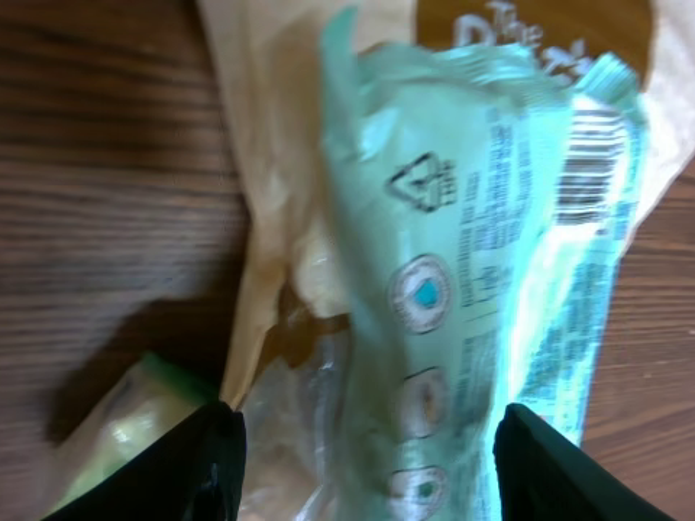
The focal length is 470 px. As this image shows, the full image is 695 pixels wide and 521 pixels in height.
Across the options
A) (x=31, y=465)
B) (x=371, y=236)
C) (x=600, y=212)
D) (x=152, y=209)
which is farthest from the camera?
(x=31, y=465)

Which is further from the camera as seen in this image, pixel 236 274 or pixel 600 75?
pixel 236 274

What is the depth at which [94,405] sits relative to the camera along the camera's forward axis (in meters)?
0.142

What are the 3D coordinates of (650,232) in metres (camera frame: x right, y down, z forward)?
(0.115, -0.011, 0.174)

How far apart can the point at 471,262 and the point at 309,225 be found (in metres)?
0.031

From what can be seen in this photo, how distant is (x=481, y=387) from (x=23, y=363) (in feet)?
0.397

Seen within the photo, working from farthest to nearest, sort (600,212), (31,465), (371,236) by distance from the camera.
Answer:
(31,465) → (600,212) → (371,236)

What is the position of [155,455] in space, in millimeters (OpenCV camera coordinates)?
(-28, 29, 70)

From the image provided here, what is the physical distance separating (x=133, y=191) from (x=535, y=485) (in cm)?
10.7

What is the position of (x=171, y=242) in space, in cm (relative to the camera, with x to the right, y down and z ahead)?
(-4.6, -0.5, 12.5)

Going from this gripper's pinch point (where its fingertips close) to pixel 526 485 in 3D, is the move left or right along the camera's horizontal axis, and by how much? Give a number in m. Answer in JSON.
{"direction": "right", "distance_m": 0.027}

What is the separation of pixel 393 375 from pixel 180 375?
0.080m

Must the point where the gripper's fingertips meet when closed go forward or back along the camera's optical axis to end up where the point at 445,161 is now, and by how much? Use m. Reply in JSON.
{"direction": "back", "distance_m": 0.020}

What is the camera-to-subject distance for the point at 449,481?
9.0 centimetres

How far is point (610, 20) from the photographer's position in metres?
0.108

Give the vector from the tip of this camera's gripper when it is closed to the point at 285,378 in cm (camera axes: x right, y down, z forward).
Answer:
(-1.5, -0.8, 0.9)

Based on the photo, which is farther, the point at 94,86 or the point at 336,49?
the point at 94,86

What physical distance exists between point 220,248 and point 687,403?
253mm

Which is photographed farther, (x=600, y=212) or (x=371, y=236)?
(x=600, y=212)

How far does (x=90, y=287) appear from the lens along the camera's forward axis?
125 mm

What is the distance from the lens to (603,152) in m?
0.093

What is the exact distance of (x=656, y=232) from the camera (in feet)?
0.575

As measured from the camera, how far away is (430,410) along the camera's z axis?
0.084 m

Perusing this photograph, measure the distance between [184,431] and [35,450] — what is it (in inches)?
3.89

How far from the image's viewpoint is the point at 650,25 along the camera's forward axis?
116 millimetres

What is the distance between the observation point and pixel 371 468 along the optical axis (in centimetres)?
9.0

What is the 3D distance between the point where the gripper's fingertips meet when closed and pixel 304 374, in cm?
1.6
